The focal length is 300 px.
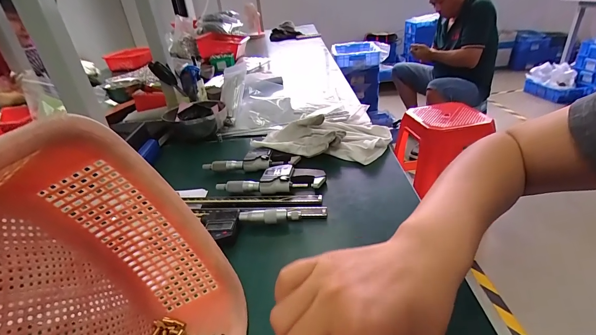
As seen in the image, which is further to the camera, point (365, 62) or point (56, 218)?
point (365, 62)

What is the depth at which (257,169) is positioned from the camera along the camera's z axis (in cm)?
49.7

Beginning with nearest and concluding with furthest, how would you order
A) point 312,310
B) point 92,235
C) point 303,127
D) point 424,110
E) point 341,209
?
1. point 312,310
2. point 92,235
3. point 341,209
4. point 303,127
5. point 424,110

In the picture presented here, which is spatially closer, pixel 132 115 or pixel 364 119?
pixel 364 119

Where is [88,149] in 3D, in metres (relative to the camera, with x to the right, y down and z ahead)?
(-0.130, -0.011, 0.189)

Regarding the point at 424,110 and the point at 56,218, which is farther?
the point at 424,110

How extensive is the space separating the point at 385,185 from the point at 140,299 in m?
0.32

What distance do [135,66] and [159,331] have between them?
170.0 centimetres

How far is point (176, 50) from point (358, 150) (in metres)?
1.64

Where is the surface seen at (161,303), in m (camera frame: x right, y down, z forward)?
(-0.118, 0.118, 0.265)

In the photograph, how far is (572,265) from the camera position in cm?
91.5

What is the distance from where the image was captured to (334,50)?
2165mm

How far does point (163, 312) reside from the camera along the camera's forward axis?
265mm

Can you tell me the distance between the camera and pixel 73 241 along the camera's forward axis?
221mm

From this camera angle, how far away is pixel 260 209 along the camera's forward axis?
39.6cm

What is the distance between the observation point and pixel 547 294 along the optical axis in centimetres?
94.7

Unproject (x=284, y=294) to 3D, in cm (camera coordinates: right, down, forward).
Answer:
(-0.8, 7.8, 18.6)

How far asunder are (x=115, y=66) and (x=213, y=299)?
178.3 cm

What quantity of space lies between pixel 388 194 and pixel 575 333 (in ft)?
3.26

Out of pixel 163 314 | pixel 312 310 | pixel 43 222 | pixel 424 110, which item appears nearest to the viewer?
pixel 312 310

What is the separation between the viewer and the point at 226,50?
154.4cm

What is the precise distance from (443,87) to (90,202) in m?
1.78

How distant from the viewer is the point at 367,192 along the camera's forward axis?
423 mm
